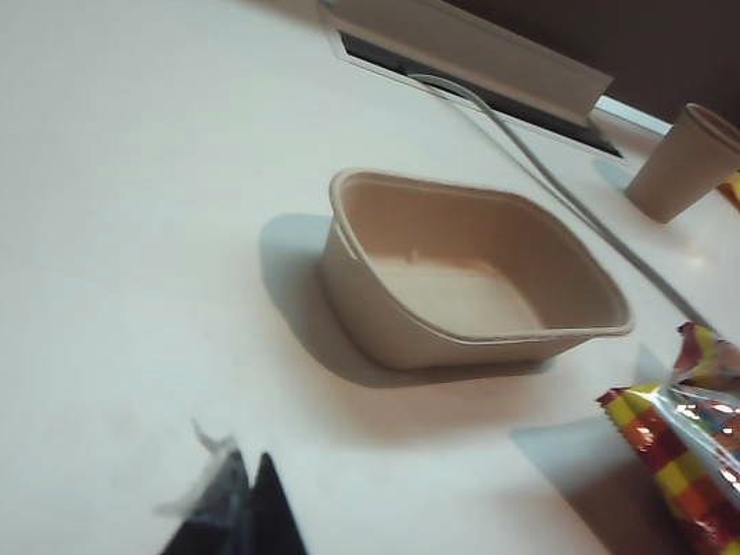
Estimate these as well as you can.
To bring the tool in line with the bag at column 685, row 458, nudge it right.
From the look of it, the bag at column 685, row 458 is 27.0 cm from the camera.
